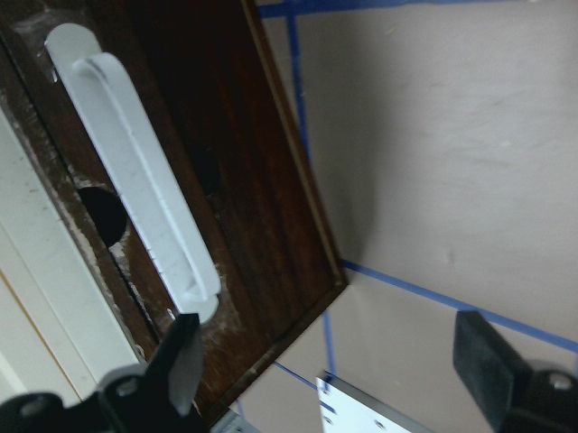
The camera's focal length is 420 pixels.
**Question:** how far away is the surface at <61, 336> from the surface at <316, 223>
**Answer:** 0.220 meters

**Question:** Which is the far one, the surface at <4, 40> or the surface at <361, 283>?
**Answer:** The surface at <361, 283>

**Question:** the depth at the surface at <564, 58>?
**Answer:** 0.227 meters

**Question:** Quick one: depth of the surface at <316, 223>?
**Answer:** 0.387 meters

**Question:** Along the viewing direction, how far away is the surface at <426, 26>?
**Answer:** 0.265 meters

